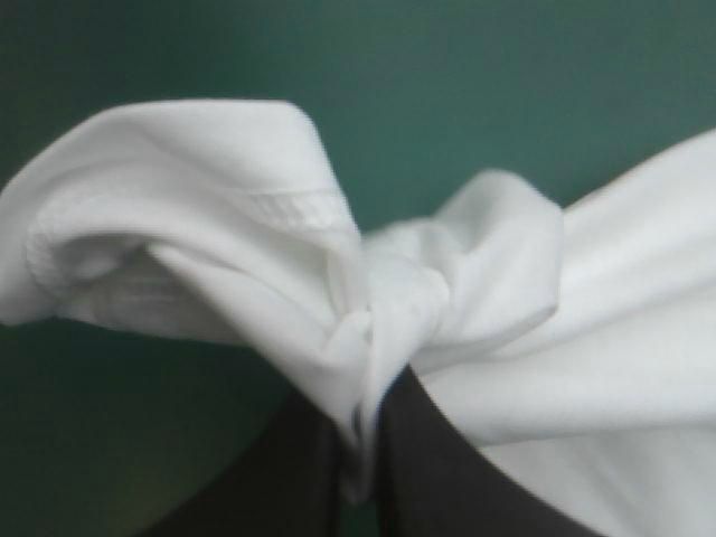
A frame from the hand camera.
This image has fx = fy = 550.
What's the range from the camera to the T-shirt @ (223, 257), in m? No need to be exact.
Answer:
0.11 m.
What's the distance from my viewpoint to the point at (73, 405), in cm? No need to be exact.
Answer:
The point at (73, 405) sits about 22 cm away.
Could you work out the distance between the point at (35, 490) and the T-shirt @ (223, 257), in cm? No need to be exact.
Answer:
Close to 17 cm.
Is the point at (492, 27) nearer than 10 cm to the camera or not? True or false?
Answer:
False.
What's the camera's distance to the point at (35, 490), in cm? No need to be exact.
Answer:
Roughly 21 cm from the viewpoint.
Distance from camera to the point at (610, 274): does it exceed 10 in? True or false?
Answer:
False.
